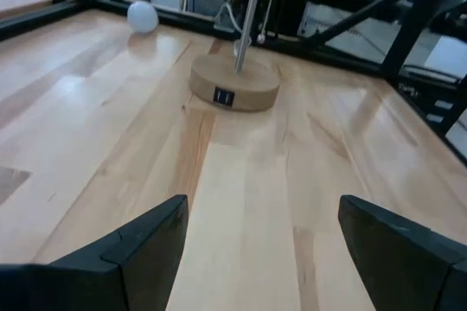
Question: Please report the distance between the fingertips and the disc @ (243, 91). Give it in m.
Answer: 0.299 m.

